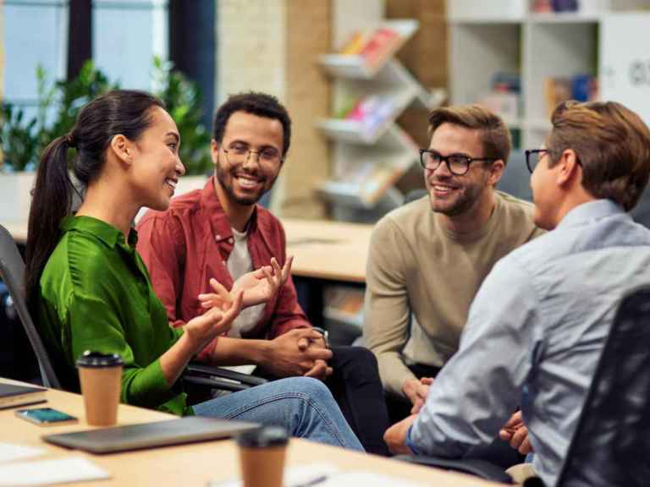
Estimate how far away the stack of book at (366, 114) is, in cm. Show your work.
Edge pixels: (346, 120), (389, 98)
Actual size ~ 24.3 cm
Apparent size = sqrt((389 - 346)**2 + (120 - 98)**2) = 48 px
Focal length ~ 1320 px
Depth = focal length * actual size / apparent size = 1320 * 24.3 / 48 = 668.2 cm
